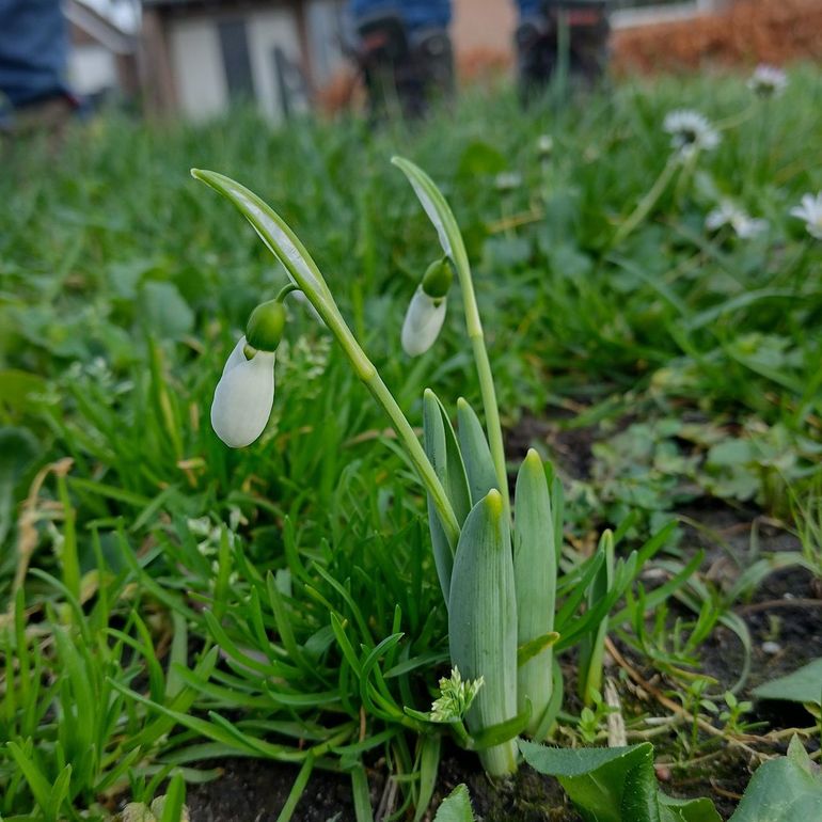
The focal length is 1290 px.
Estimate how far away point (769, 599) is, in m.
0.304
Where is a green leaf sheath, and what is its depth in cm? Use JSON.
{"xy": [533, 583], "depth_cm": 24.4}
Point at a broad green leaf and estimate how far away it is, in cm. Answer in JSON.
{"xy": [487, 622], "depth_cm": 23.4}
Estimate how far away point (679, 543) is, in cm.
32.7
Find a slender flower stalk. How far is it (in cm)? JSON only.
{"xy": [335, 326], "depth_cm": 21.8}
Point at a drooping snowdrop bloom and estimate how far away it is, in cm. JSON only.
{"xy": [249, 379], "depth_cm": 22.0}
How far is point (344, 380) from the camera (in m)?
0.363
